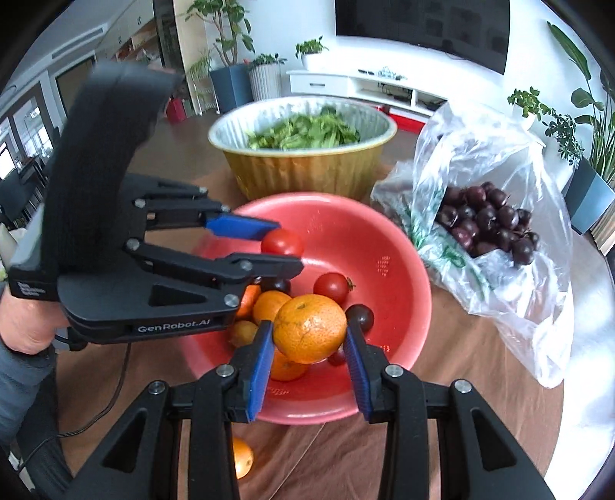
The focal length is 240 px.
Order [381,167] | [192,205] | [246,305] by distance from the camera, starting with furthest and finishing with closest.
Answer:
[381,167] > [246,305] > [192,205]

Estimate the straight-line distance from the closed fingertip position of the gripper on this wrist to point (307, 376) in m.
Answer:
0.05

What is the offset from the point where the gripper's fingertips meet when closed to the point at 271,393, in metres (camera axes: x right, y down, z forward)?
(-0.024, 0.043, 0.003)

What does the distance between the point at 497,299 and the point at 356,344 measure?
155mm

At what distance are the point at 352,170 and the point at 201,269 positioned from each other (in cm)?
18.8

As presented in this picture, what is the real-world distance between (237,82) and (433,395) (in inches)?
94.80

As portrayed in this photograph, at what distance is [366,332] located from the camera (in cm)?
17.2

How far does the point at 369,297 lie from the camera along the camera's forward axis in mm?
194

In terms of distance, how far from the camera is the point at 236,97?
1725mm

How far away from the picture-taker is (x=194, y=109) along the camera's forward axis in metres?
2.01

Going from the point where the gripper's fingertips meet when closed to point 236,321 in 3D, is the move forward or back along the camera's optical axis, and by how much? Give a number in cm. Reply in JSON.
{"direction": "forward", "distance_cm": 4.1}

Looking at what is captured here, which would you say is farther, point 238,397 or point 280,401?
point 280,401

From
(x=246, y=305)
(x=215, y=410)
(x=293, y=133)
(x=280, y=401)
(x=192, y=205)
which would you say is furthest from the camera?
(x=293, y=133)

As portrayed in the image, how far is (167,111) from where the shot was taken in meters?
1.96

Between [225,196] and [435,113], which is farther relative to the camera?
[225,196]

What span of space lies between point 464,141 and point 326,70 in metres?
1.81

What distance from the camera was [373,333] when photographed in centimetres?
16.9

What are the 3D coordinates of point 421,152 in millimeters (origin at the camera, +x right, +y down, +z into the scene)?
(111, -113, 193)

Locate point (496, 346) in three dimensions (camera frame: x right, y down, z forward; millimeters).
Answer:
(180, 76, 162)

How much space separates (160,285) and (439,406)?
0.382 feet

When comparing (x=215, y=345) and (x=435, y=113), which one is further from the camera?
(x=435, y=113)

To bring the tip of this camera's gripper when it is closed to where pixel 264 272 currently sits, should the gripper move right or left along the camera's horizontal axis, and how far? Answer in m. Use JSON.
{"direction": "left", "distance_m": 0.028}

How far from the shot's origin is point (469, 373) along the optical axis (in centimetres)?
15.2

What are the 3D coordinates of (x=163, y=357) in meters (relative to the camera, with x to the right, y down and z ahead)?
(-0.132, 0.083, 0.174)

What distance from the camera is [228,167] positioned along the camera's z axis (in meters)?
0.36

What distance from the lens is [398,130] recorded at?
4.717 ft

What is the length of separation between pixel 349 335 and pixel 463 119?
0.22 m
